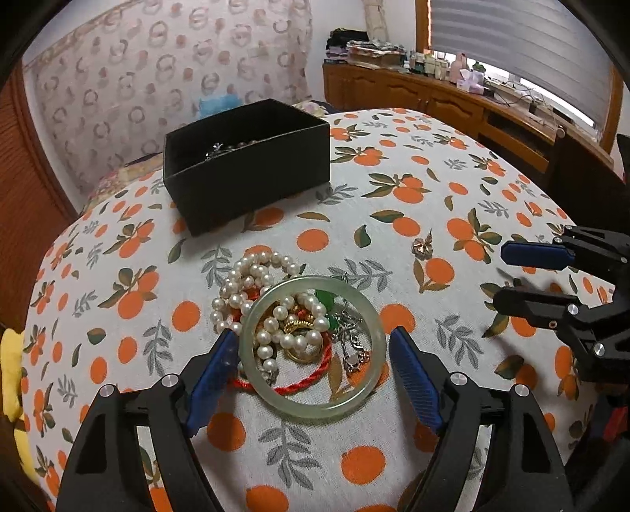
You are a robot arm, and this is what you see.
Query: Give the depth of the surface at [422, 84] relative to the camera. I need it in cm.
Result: I'd estimate 100.9 cm.
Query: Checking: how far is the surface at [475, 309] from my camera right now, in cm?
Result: The camera is 12.8 cm from the surface at [475, 309].
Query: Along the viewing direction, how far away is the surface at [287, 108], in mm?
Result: Looks like 205 mm.
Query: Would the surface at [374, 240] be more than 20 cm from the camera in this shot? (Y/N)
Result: N
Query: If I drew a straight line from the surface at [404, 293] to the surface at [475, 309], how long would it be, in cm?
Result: approx 5.0 cm
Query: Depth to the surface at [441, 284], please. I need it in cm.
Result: I'd estimate 14.1 cm.
